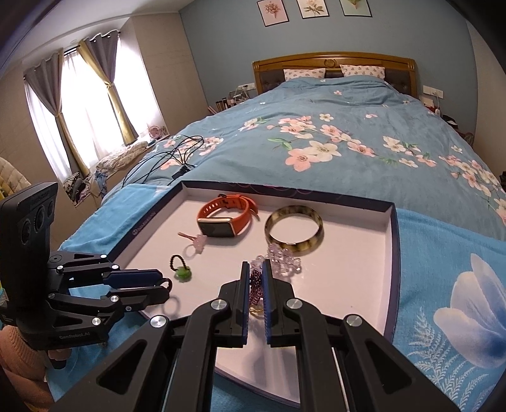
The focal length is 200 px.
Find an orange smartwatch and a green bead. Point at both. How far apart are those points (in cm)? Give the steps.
Orange smartwatch: pixel (211, 226), depth ≈ 21.1 cm
Green bead: pixel (183, 273), depth ≈ 18.3 cm
Offset across the image ≈ 5.3 cm
Depth offset = 21.1 − 18.3 = 2.8 cm
Total distance = √(offset across the image² + depth offset²) = √(5.3² + 2.8²) = 6.0 cm
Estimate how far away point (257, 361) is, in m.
0.116
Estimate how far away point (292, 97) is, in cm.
111.1
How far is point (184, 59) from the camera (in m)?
1.872
